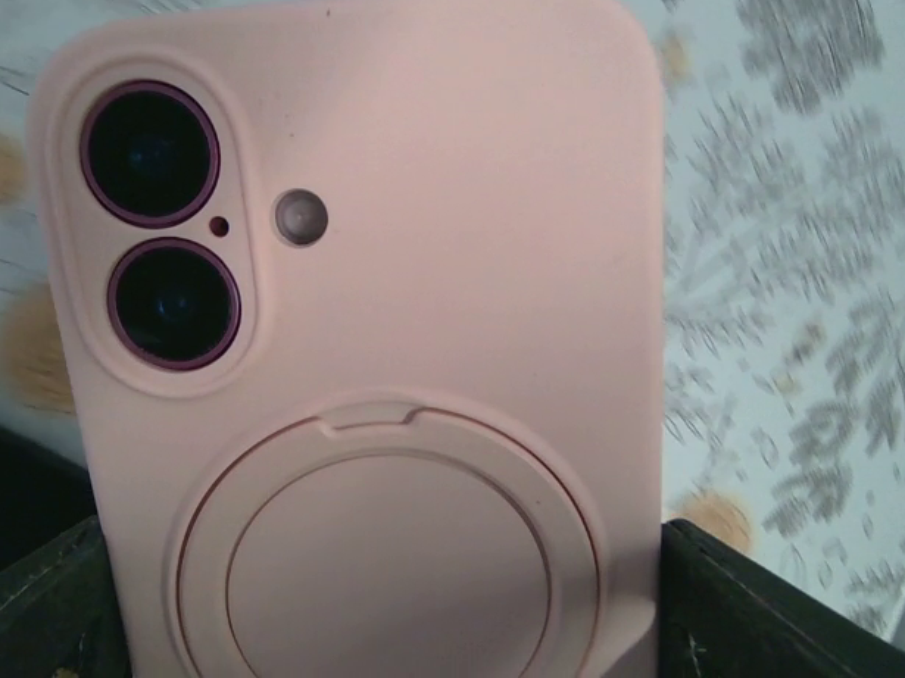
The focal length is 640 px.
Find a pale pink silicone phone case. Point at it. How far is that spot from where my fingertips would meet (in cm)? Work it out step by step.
Where the fingertips would meet: pixel (391, 553), depth: about 9.5 cm
Pale pink silicone phone case: pixel (378, 486), depth: about 7.8 cm
Ahead = object depth - fingertip depth = 7.8 - 9.5 = -1.7 cm
Right of the fingertips: about -0.2 cm
Down from the fingertips: about -1.4 cm
Total distance = sqrt(ahead^2 + right^2 + down^2) = sqrt((-1.7)^2 + (-0.2)^2 + (-1.4)^2) = 2.2 cm
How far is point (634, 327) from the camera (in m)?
0.076
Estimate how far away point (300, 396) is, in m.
0.076
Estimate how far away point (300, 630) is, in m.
0.081
